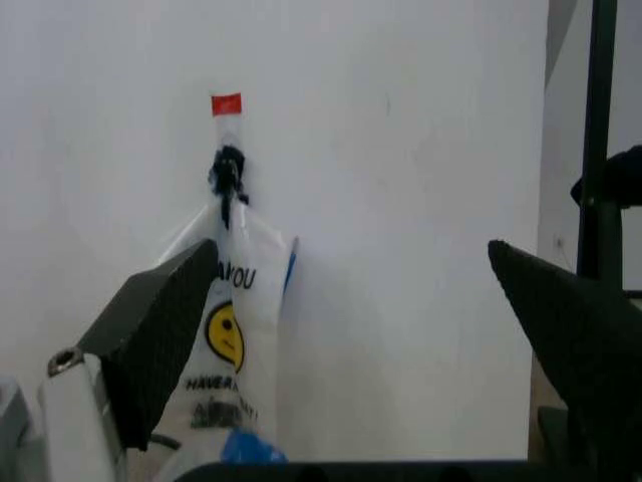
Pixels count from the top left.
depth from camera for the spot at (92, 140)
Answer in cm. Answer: 55.1 cm
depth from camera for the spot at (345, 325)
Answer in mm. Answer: 556 mm
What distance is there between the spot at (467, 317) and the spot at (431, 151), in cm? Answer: 21.8 cm
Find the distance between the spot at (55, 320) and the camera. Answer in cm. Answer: 57.6 cm
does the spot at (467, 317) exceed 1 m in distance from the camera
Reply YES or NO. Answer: NO
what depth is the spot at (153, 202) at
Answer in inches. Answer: 21.9 in
